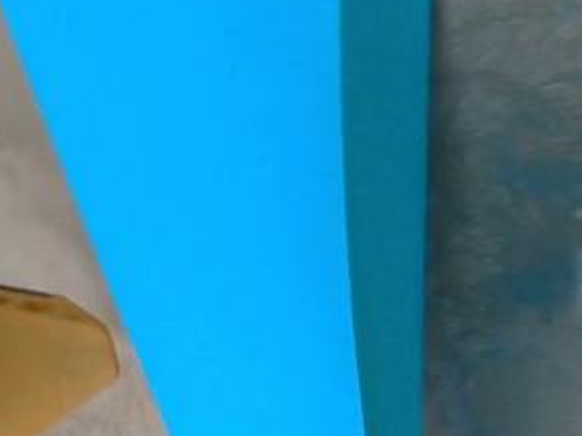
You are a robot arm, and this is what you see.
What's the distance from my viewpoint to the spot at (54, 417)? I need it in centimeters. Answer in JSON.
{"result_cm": 23.3}
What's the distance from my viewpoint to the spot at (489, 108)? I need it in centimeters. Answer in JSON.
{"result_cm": 13.4}
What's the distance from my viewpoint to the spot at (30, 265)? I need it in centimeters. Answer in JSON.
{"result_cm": 35.7}
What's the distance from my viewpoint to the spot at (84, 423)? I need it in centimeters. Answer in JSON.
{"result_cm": 33.1}
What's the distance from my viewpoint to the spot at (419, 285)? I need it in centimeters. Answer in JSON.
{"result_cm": 14.8}
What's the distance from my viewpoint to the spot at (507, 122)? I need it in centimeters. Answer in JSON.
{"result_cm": 13.2}
